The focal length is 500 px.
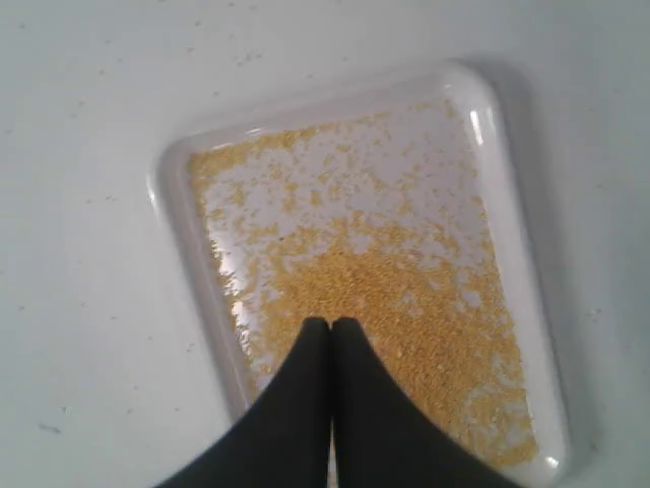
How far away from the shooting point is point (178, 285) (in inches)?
11.62

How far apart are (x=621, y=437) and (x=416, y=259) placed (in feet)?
0.542

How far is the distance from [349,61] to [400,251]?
0.110m

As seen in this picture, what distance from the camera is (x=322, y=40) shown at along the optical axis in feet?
0.905

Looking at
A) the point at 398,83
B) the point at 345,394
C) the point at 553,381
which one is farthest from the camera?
the point at 553,381

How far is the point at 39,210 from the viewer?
289 millimetres

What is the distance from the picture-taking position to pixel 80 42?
278 mm

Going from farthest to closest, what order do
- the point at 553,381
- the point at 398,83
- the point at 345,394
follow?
the point at 553,381 > the point at 398,83 > the point at 345,394

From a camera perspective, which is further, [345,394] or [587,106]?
[587,106]

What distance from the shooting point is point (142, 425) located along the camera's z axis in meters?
0.306

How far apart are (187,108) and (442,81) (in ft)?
0.463

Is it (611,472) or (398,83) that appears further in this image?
(611,472)

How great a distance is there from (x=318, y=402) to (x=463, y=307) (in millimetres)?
225

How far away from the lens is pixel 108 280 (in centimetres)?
29.5

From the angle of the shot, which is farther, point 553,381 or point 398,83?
point 553,381

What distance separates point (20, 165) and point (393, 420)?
28.5cm

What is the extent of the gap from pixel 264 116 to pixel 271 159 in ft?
0.078

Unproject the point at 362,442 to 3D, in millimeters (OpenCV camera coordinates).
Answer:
(5, 30, 69)

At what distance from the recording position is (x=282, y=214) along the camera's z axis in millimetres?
285

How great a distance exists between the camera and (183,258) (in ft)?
0.949

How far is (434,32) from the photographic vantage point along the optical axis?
0.895 feet

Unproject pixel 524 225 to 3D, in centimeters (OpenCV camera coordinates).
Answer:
(11.3, 0.2, 28.4)

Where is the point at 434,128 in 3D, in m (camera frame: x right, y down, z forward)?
(0.061, -0.051, 0.278)
